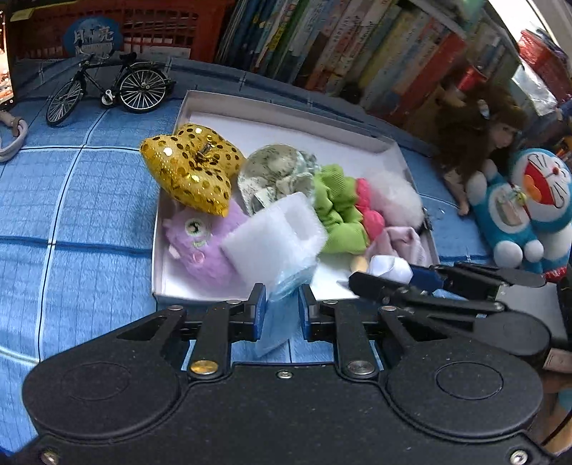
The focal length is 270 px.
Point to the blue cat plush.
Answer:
(529, 214)

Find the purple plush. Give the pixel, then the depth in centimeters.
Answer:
[200,246], 19.2 centimeters

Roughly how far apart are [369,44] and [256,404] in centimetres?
47.8

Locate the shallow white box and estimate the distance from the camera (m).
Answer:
(285, 121), 0.324 m

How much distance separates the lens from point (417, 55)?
1.165ft

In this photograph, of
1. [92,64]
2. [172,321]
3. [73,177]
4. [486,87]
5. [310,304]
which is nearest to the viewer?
[172,321]

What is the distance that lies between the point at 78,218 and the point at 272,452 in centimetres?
24.4

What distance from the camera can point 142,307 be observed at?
7.25 inches

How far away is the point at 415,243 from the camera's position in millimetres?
247

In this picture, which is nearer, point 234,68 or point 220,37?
point 220,37

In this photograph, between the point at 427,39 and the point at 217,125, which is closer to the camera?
the point at 217,125

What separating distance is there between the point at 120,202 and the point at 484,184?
55.8cm

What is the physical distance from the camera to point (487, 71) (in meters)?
0.375

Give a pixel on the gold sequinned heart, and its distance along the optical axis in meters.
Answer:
(190, 168), 0.180 meters

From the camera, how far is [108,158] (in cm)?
22.4

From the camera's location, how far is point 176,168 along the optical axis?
0.173m

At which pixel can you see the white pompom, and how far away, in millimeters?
[393, 196], 288 millimeters

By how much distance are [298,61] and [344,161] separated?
0.187 meters

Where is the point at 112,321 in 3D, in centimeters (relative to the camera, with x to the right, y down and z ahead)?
(-13.5, 7.5, 16.8)

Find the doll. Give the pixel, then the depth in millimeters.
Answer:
(479, 143), 376 millimeters

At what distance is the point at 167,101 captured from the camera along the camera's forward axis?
29.2 centimetres

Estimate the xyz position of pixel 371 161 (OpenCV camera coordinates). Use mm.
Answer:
(127, -94, 370)

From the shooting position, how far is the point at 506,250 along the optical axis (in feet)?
1.099
